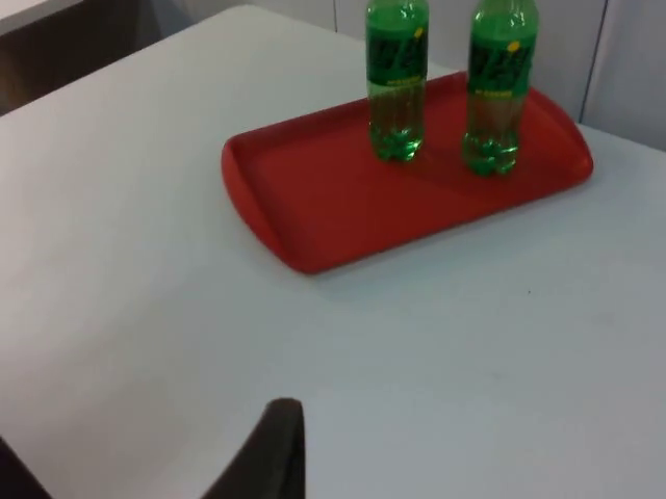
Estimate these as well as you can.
Does this frame include the tray?
=> yep
I'd like to know how much farther the bottles near (395,95) is than the surface at (157,444) from where the camera is. (in centimetres) Number only. If something is missing from the image, reply "null".
=> 16.9
